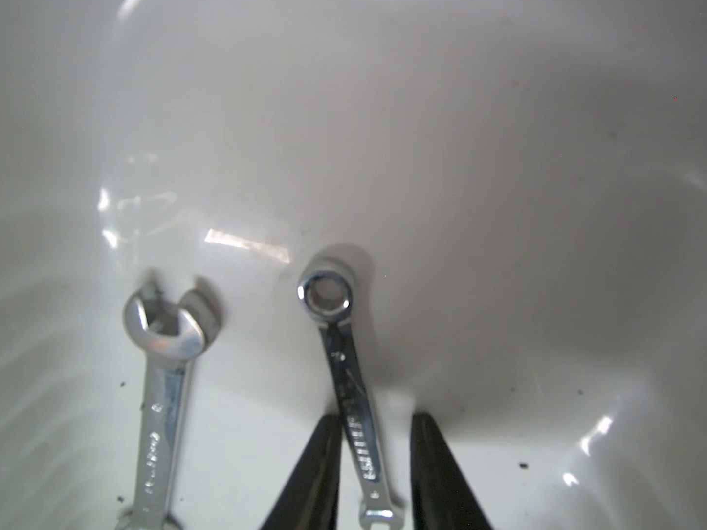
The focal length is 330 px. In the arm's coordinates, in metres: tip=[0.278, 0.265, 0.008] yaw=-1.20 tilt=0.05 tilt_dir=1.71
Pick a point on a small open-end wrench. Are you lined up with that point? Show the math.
Small open-end wrench: at (325, 285)
Going straight down, the gripper lands at: (369, 434)
Offset right in the picture ≈ -0.010 m
Offset up in the picture ≈ 0.050 m
Picture right, in the arm's axes = (cos(yaw), sin(yaw)) = (cos(-1.20), sin(-1.20)) = (0.362, -0.932)
Picture up, in the arm's axes = (-sin(yaw), cos(yaw)) = (0.932, 0.362)
Move = offset right × picture right + offset up × picture up = -0.010 × (0.362, -0.932) + 0.050 × (0.932, 0.362) = (0.043, 0.027) m
New position = tip + move = (0.278, 0.265) + (0.043, 0.027) = (0.321, 0.292) m
Distance to move = √(0.043² + 0.027²) = 0.051 m
Lined up (within 0.02 m)? 0.051 ≥ 0.02, so no
